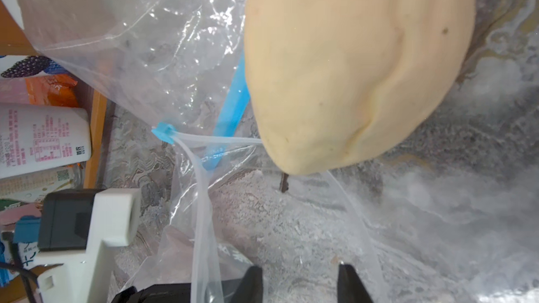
The planar move that aligns the end effector with the smooth cream egg-shaped pear @ [359, 30] is 2 cm right and 8 cm up.
